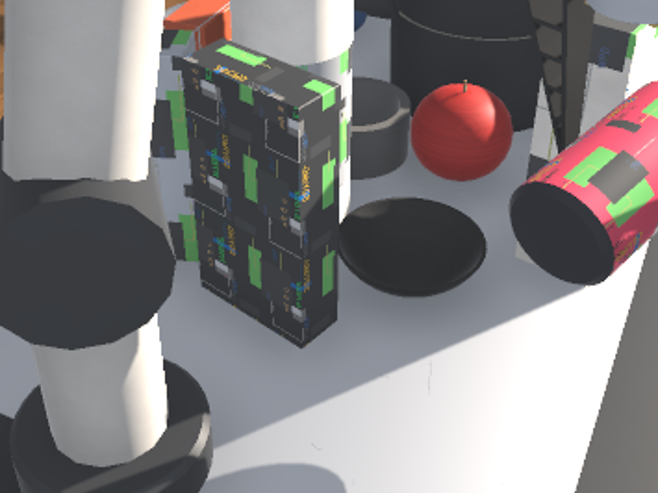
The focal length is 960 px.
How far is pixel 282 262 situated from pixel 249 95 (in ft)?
0.39

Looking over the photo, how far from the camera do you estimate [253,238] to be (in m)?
0.64

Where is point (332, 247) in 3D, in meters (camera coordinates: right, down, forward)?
(0.002, 0.000, 0.638)

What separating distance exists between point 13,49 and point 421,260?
405 mm

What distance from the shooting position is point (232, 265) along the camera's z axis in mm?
669

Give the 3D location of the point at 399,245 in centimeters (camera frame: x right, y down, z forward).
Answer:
(5.3, -0.1, 74.6)

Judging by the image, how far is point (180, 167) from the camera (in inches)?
26.72

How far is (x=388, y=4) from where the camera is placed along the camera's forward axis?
2.909ft

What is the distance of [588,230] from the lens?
507mm

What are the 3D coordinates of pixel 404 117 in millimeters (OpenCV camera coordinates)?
(64, -108, 810)

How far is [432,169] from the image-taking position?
0.80m

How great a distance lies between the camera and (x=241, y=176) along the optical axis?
2.004 ft

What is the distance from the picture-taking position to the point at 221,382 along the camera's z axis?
0.64 metres

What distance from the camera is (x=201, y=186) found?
647 mm
